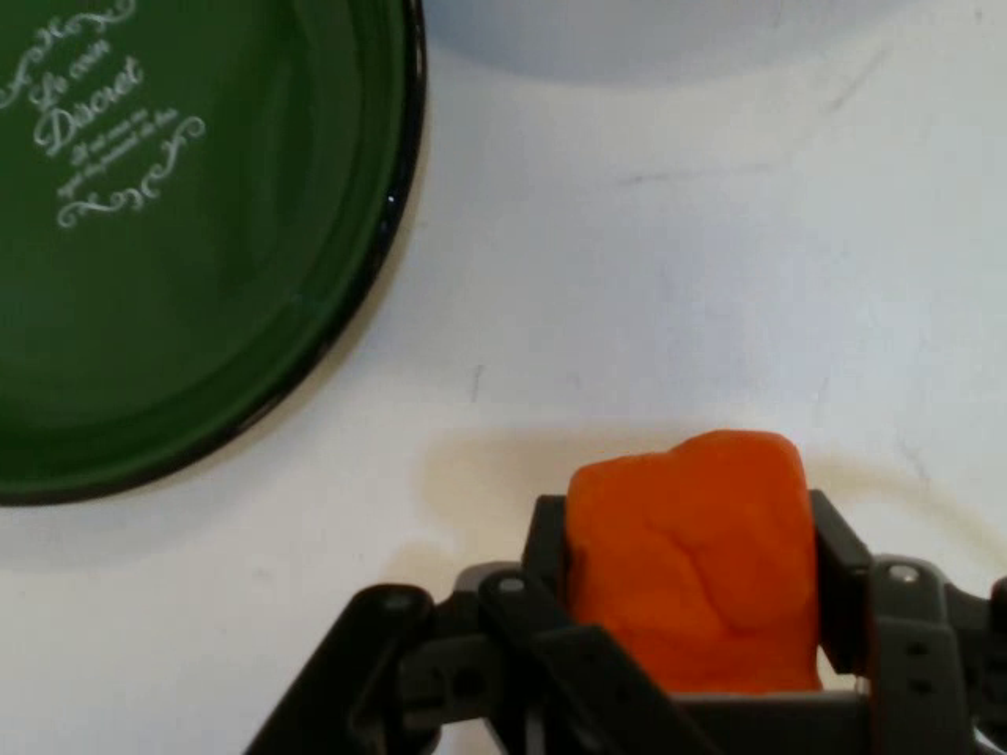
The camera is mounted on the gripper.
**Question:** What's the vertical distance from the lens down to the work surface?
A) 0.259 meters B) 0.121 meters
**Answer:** A)

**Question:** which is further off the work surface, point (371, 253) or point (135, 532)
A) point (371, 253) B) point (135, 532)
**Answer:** A)

